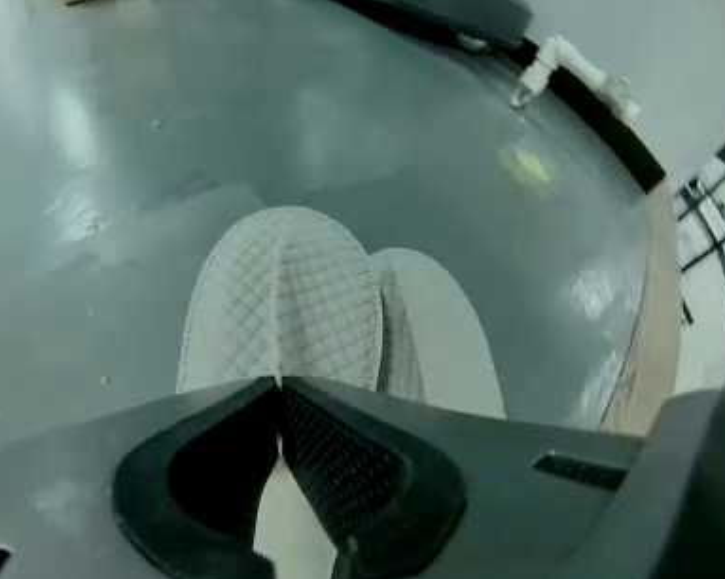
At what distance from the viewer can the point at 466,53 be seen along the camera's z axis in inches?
24.80

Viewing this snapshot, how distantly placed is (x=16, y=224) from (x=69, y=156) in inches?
3.47

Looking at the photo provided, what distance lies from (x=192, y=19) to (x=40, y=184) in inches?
17.93

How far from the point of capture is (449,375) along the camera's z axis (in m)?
0.211

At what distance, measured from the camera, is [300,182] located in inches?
9.58

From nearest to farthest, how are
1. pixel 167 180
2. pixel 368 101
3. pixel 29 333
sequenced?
pixel 29 333
pixel 167 180
pixel 368 101

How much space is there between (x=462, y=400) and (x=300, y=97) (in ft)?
1.171

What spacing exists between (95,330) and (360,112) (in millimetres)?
365

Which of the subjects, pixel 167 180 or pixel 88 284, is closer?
pixel 88 284

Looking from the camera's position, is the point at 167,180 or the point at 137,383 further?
the point at 167,180

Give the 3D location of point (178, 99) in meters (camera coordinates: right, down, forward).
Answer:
(-0.198, -0.216, 0.231)

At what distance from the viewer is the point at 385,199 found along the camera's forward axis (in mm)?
274

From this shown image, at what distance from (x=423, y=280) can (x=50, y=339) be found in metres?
0.271

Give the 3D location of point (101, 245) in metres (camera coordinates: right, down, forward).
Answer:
(-0.189, -0.026, 0.151)

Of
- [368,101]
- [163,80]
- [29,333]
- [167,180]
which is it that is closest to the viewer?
[29,333]

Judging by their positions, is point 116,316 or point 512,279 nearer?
point 116,316

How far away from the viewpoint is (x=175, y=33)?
0.935ft

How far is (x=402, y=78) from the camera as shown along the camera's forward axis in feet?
1.357

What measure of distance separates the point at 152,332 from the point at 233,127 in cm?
22.1

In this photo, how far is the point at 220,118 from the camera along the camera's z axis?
9.50 inches

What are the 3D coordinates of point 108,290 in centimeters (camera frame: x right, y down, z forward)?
(-16.8, 0.8, 14.5)

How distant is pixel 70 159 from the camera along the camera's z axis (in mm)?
156

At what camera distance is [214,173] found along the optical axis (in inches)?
8.41
